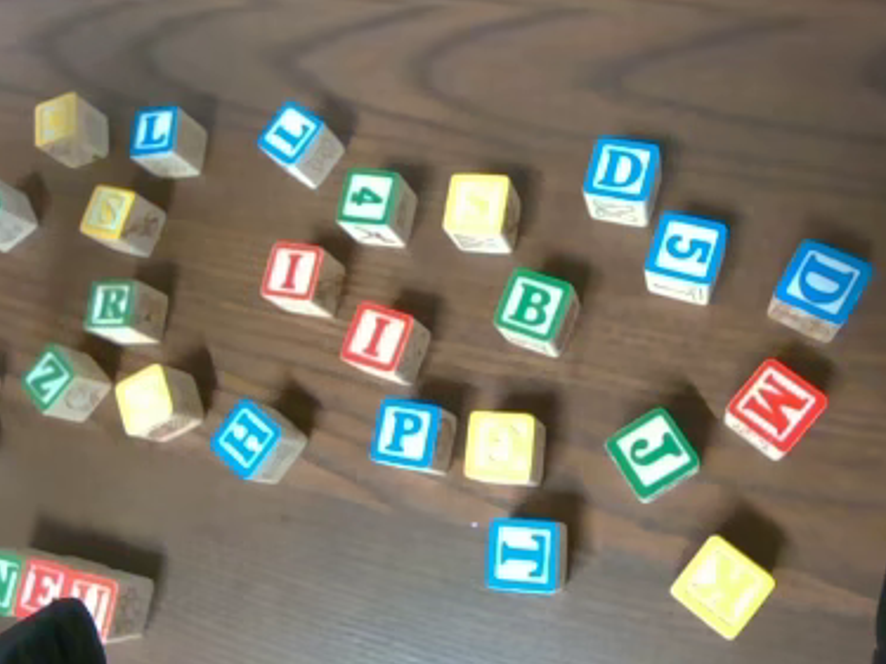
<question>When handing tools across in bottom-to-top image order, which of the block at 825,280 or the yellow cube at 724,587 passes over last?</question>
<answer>The block</answer>
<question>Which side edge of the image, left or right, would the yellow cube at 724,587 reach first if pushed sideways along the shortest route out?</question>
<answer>Right</answer>
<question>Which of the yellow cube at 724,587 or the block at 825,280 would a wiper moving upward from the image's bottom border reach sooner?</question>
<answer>The yellow cube</answer>
